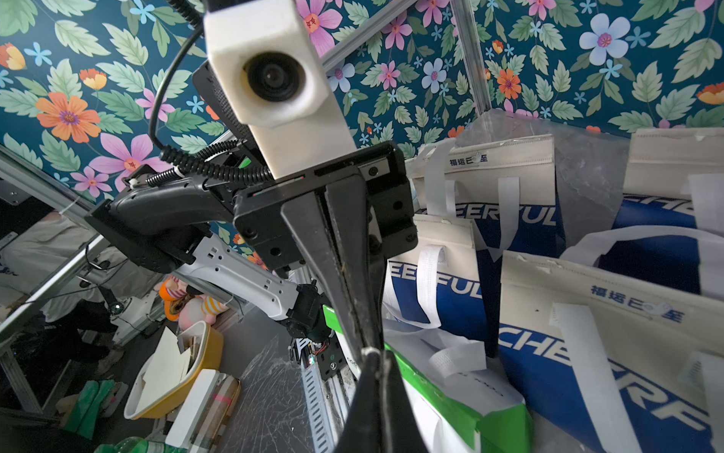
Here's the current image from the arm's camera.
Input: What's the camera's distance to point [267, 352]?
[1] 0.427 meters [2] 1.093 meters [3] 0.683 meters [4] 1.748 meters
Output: 3
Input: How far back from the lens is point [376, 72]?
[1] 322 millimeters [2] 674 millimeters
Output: 2
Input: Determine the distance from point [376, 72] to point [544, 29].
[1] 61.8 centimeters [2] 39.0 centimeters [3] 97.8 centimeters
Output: 2
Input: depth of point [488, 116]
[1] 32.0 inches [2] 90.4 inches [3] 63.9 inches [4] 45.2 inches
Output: 1
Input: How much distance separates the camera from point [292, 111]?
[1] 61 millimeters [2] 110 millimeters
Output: 2
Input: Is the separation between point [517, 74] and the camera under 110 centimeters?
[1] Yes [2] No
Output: 1
